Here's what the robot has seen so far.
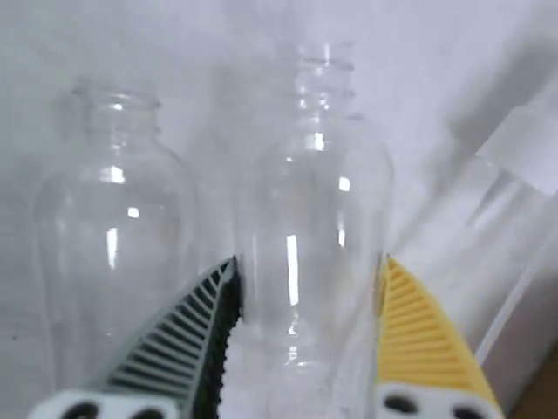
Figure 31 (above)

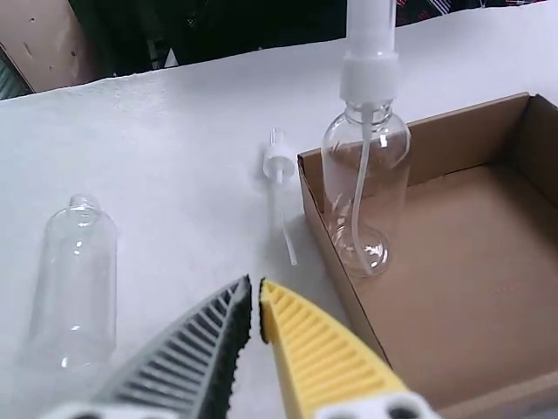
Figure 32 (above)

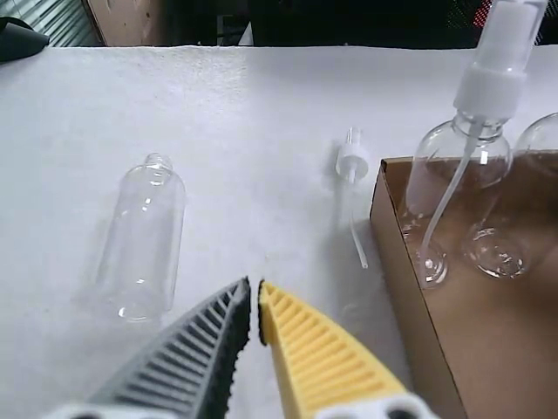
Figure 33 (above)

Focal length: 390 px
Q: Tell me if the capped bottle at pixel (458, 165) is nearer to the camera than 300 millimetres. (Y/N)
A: Y.
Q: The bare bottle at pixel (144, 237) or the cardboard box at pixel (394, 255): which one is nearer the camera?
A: The closer one is the cardboard box.
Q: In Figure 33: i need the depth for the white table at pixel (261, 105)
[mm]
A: 354 millimetres or so.
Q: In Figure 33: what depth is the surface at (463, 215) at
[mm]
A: Roughly 184 millimetres.
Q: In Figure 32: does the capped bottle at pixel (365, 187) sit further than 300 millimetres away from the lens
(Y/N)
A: N.
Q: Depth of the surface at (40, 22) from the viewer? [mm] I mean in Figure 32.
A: Approximately 919 millimetres.
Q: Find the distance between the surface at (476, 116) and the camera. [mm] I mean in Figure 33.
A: Looks like 153 millimetres.
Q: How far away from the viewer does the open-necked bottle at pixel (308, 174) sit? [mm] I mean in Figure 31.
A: Close to 138 millimetres.
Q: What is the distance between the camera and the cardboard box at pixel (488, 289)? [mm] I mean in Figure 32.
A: Roughly 215 millimetres from the viewpoint.
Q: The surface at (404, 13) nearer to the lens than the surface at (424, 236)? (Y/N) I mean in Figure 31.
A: Y.
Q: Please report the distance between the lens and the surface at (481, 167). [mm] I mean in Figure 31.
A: 130 millimetres, roughly.
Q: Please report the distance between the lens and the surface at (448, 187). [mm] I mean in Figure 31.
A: Depth: 132 millimetres.
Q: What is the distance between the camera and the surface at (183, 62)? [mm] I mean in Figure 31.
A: That's 116 millimetres.
